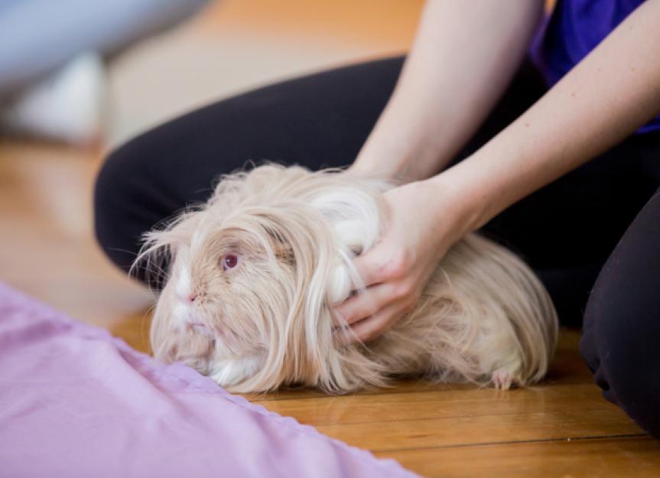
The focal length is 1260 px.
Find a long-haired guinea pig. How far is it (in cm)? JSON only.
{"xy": [307, 268], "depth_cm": 77.1}
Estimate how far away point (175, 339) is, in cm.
82.0
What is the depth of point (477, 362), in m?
0.834
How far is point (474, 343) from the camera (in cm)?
82.4
